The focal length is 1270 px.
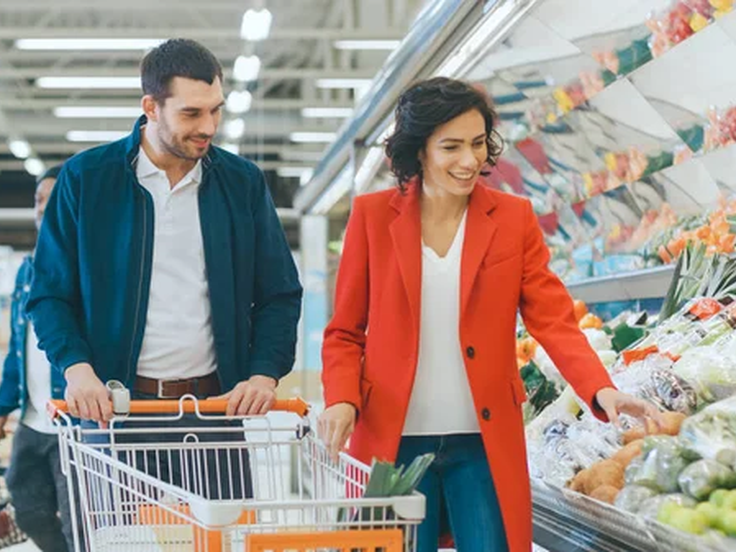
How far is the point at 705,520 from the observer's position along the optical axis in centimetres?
223

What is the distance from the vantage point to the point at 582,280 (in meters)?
5.42

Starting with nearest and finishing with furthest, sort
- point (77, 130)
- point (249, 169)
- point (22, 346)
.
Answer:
point (249, 169) → point (22, 346) → point (77, 130)

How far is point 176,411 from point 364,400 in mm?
438

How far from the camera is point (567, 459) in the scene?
3138 mm

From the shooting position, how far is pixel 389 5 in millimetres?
13265

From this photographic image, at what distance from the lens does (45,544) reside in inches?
163

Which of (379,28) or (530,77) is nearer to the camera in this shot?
(530,77)

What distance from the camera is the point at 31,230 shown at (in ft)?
82.3

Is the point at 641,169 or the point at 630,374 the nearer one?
the point at 630,374

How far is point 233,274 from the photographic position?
2830mm

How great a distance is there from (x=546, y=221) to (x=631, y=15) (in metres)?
2.10

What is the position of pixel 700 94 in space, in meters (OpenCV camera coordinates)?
(1.20, -0.65, 4.54)

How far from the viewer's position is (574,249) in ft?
20.4

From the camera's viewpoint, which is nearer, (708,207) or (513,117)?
(708,207)

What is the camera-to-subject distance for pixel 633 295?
4.86m

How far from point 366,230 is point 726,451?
2.70 ft

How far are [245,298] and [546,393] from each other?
60.2 inches

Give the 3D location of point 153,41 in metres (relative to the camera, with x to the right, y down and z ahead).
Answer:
(-2.26, -2.47, 13.34)

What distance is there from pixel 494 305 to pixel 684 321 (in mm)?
1579

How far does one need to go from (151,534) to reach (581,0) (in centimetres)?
289

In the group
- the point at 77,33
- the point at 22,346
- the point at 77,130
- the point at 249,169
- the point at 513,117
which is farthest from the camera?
the point at 77,130

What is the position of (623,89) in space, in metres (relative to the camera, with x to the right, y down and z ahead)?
(0.98, -0.72, 4.87)
